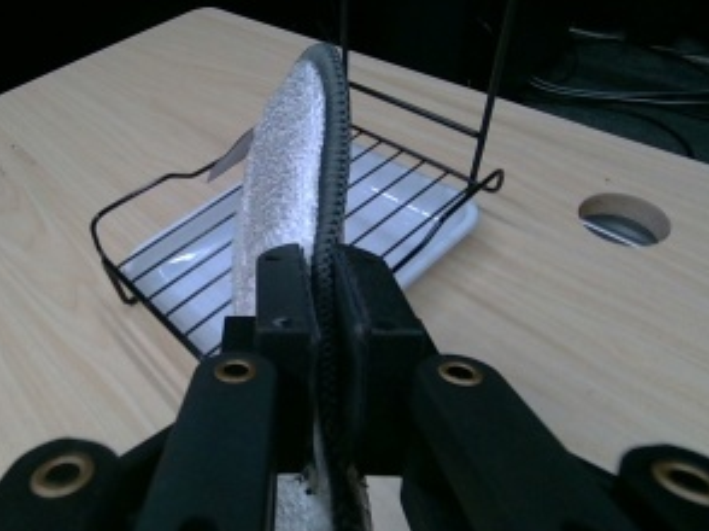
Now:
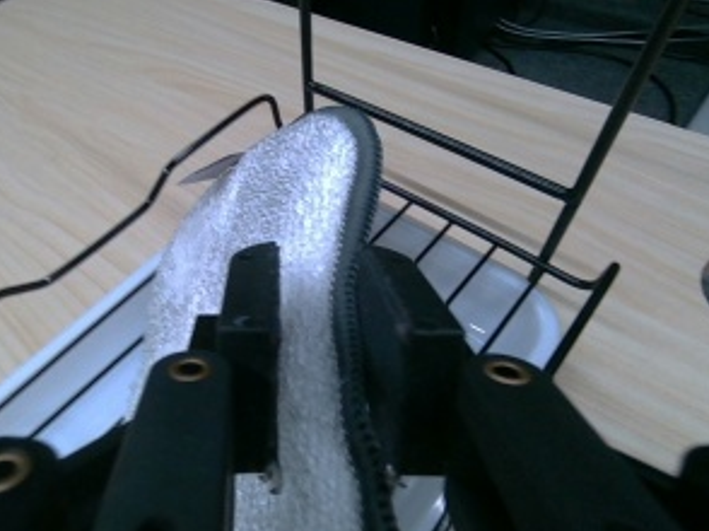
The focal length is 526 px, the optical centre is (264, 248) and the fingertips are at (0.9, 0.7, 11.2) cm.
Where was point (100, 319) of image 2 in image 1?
[200, 213]
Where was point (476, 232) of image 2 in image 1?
[436, 165]
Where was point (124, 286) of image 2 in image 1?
[215, 198]
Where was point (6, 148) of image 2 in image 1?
[142, 126]
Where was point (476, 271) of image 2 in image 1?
[430, 187]
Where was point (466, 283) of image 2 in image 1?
[422, 192]
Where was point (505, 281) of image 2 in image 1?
[448, 192]
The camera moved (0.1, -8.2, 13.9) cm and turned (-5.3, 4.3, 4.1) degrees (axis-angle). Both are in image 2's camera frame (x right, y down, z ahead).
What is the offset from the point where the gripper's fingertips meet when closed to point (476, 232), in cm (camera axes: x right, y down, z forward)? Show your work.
Same point in image 1: (436, 165)
Lens distortion: small
With the camera's turn undone = (436, 165) rotated by (5.3, -4.3, -4.1) degrees = (388, 106)
Parallax in y = 106 - 232 = -126 px
Pixels from centre = 106 - 248 = -142 px
Depth = (focal length * move down - pixels from centre * move ahead) / parallax = (526 * (-8.2) - (-142) * 13.9) / (-126) = (-4313.2 - (-1973.8)) / (-126) = -2339.4 / (-126) = 18.6 cm
Right of the camera = (x - centre x) * depth / focal length = (476 - 264) * 18.6 / 526 = 7.5 cm
Down from the camera = (y - centre y) * depth / focal length = (232 - 248) * 18.6 / 526 = -0.6 cm
Offset = (right, down, depth) - fingertips = (7.5, -0.6, 18.6) - (0.9, 0.7, 11.2) = (6.6, -1.3, 7.4) cm
Between the fingers? no
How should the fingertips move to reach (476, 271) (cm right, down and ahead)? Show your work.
Same point in image 1: (430, 187)
Lens distortion: small
With the camera's turn undone = (430, 187) rotated by (5.3, -4.3, -4.1) degrees = (383, 128)
Parallax in y = 128 - 271 = -143 px
Pixels from centre = 128 - 248 = -120 px
Depth = (focal length * move down - pixels from centre * move ahead) / parallax = (526 * (-8.2) - (-120) * 13.9) / (-143) = (-4313.2 - (-1668)) / (-143) = -2645.2 / (-143) = 18.5 cm
Right of the camera = (x - centre x) * depth / focal length = (476 - 264) * 18.5 / 526 = 7.5 cm
Down from the camera = (y - centre y) * depth / focal length = (271 - 248) * 18.5 / 526 = 0.8 cm
Offset = (right, down, depth) - fingertips = (7.5, 0.8, 18.5) - (0.9, 0.7, 11.2) = (6.6, 0.1, 7.3) cm
Between the fingers? no
